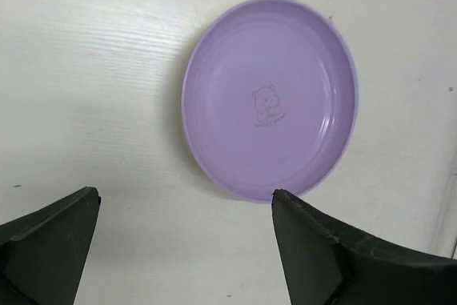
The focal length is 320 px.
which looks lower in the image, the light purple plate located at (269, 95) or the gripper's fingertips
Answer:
the gripper's fingertips
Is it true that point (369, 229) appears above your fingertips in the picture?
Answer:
no
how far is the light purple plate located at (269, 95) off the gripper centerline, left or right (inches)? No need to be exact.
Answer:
3in to the right
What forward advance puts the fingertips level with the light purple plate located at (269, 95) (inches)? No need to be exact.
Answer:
about 7in
